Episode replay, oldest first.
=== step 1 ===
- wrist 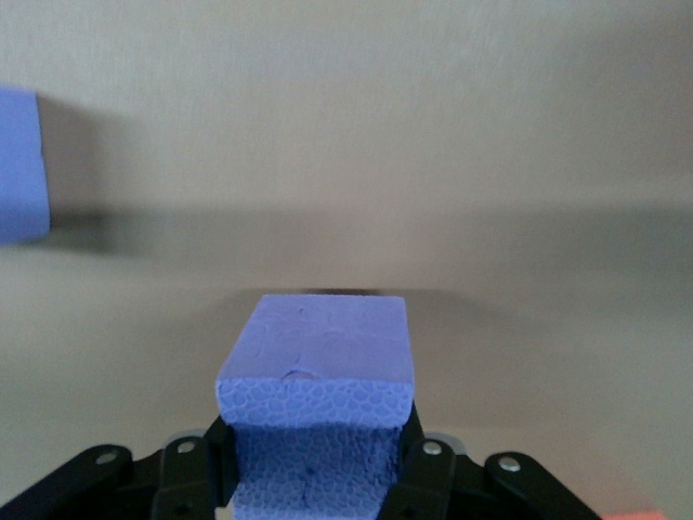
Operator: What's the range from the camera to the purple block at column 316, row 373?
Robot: 4.8 inches
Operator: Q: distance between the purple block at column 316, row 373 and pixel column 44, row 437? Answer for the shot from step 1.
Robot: 7.8 inches
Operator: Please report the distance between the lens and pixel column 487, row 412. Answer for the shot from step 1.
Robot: 8.5 inches
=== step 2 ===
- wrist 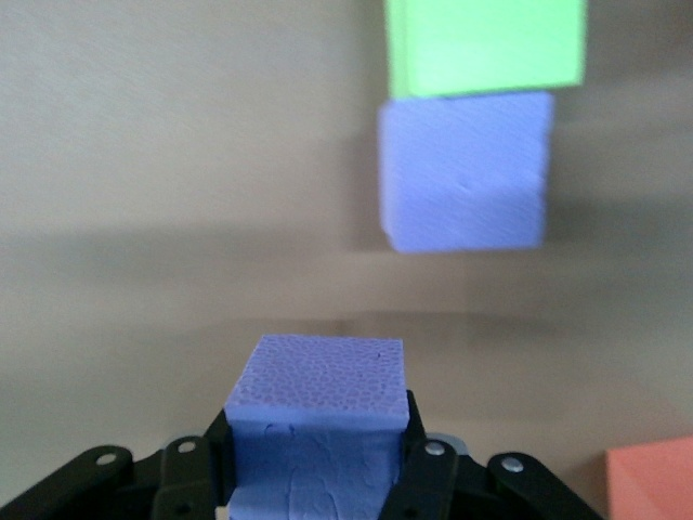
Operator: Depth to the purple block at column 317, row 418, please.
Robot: 5.1 inches
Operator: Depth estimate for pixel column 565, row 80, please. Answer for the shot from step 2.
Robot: 5.9 inches
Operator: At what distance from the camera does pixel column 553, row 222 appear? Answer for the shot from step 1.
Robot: 7.4 inches
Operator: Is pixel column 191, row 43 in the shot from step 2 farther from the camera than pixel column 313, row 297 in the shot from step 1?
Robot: yes
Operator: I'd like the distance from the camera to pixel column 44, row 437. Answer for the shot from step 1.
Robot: 8.9 inches
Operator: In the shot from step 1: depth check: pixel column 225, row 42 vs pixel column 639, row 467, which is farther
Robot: pixel column 639, row 467
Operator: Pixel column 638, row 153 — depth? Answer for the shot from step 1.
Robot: 7.1 inches
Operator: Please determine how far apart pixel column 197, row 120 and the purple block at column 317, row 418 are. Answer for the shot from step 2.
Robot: 6.2 inches
